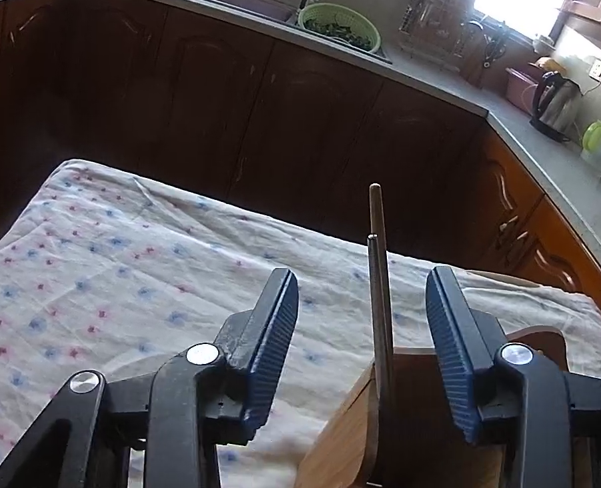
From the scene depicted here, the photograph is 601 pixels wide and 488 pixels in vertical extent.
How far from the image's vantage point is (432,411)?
0.197m

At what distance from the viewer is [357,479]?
0.154 metres

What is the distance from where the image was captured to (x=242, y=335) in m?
0.094

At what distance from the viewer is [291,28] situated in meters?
1.134

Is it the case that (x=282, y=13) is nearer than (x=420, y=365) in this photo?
No

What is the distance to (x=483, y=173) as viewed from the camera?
3.806 ft

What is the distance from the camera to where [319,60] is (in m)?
1.148

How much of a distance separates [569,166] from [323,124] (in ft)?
2.588

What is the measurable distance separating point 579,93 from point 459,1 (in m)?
0.602

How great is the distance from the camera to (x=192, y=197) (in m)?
0.460

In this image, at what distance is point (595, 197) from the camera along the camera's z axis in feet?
2.843

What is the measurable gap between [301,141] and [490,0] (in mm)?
1237

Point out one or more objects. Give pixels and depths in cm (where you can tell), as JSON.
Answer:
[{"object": "floral cloth", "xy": [98, 290], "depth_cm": 33.0}, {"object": "kettle", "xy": [555, 107], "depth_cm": 121.4}, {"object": "green colander", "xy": [338, 27], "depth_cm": 135.9}, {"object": "wooden utensil holder", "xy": [398, 457]}, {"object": "dish rack", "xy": [438, 17], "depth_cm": 136.0}]

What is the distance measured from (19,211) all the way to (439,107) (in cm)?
152.9

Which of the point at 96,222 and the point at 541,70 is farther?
the point at 541,70

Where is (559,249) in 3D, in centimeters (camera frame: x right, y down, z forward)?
(55.8, 3.2, 77.0)

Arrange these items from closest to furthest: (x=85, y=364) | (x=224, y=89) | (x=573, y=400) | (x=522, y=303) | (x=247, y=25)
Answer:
1. (x=573, y=400)
2. (x=85, y=364)
3. (x=522, y=303)
4. (x=247, y=25)
5. (x=224, y=89)

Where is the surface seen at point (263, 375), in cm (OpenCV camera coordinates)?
(-0.8, 2.9, 8.7)
